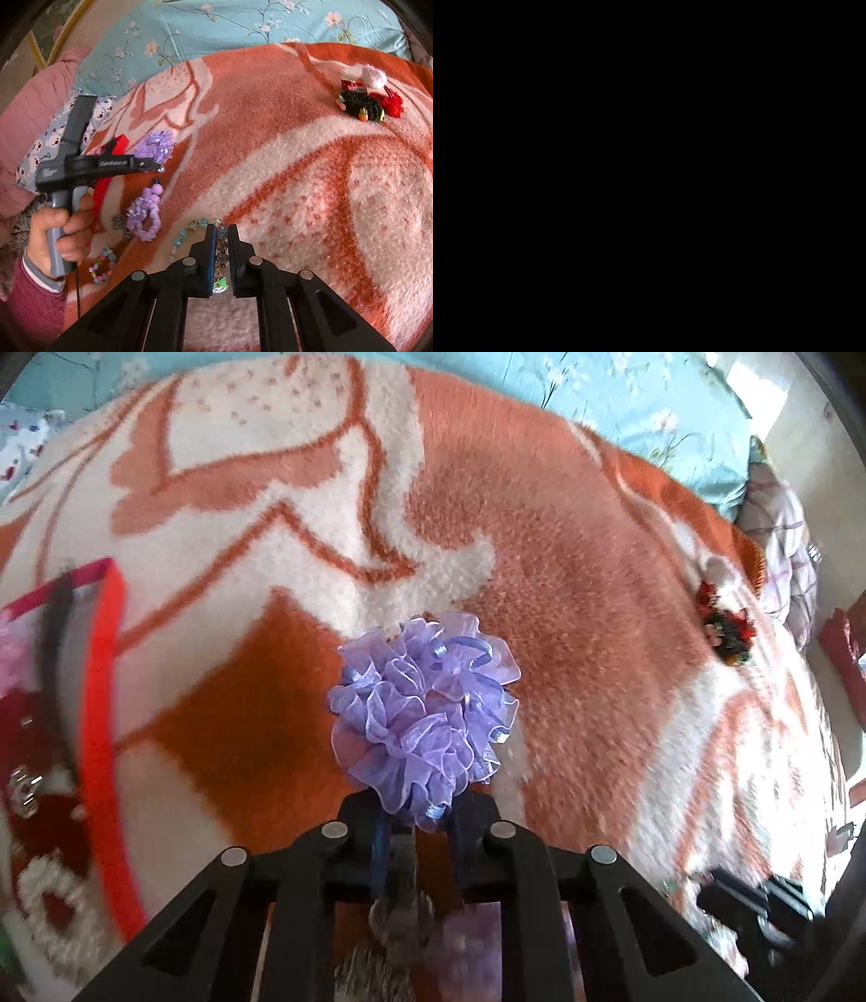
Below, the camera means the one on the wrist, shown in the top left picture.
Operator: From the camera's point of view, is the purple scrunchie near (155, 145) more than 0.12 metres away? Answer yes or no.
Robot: yes
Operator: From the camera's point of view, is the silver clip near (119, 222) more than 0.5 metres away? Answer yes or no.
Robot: no
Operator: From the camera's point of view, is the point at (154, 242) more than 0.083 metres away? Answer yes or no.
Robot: yes
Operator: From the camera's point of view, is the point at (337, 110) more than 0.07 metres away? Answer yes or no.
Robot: yes
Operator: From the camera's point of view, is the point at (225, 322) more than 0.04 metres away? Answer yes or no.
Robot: yes
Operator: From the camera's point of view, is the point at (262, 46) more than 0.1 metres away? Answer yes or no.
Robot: yes
